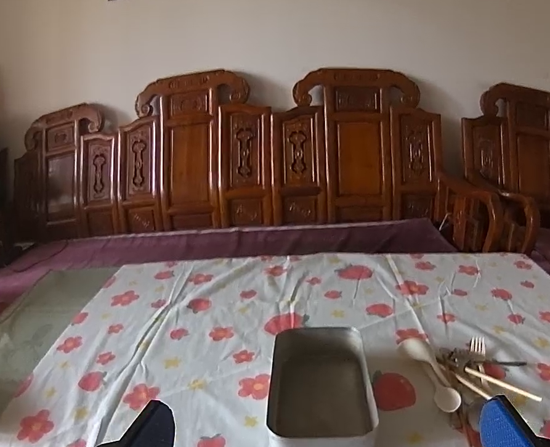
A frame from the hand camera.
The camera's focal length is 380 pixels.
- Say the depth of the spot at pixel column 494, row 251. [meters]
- 0.958 meters
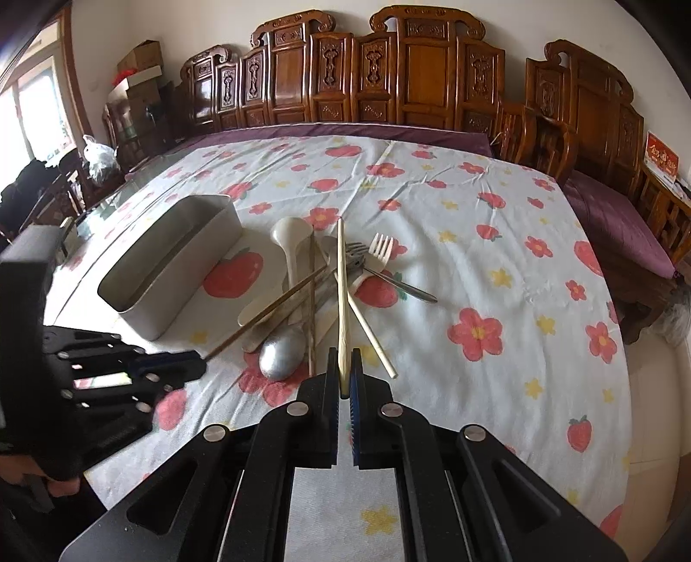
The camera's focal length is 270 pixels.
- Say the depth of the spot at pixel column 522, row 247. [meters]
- 0.290 meters
